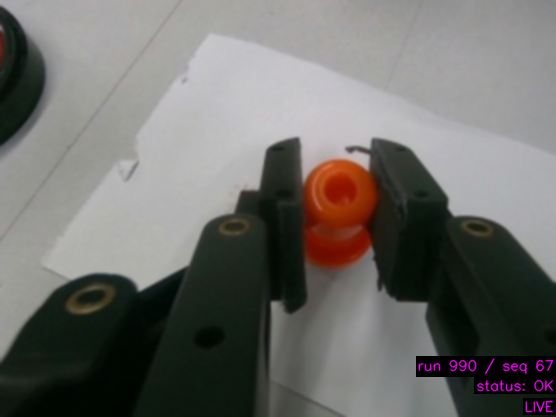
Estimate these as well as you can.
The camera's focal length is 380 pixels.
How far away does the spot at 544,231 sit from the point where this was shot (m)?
0.117 metres
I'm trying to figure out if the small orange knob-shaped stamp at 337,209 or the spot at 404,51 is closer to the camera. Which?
The small orange knob-shaped stamp at 337,209
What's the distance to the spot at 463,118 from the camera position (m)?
0.134 metres
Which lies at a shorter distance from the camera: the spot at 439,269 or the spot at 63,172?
The spot at 439,269
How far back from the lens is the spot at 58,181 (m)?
0.129 metres
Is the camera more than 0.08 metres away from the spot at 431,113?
Yes
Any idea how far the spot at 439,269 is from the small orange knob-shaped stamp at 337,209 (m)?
0.031 metres
